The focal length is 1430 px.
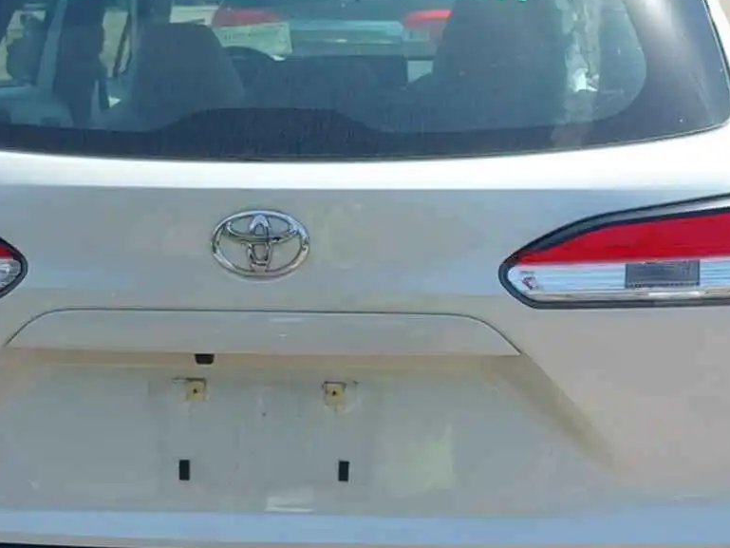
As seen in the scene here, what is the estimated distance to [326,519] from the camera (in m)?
2.23

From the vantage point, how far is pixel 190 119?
2.32 m

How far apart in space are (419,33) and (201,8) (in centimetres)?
40

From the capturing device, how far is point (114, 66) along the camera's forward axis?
2.41 m

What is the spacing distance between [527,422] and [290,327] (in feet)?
1.30

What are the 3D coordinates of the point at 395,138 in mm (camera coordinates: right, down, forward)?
(48, -216, 2277)

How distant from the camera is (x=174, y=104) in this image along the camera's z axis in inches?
92.7

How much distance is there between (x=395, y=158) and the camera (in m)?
2.25

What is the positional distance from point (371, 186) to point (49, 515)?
0.73 meters

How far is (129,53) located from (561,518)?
3.48ft

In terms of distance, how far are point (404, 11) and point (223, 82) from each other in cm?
34

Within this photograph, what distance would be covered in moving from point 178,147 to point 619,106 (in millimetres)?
719

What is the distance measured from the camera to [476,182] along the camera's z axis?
2196mm

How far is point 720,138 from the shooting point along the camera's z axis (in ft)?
7.63

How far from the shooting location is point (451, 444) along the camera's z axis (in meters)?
2.22

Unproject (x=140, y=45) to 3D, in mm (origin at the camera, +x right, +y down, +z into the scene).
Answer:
(-390, -396, 2460)

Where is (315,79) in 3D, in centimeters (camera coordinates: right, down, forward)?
(-8, -32, 237)

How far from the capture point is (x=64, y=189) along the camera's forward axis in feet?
7.21
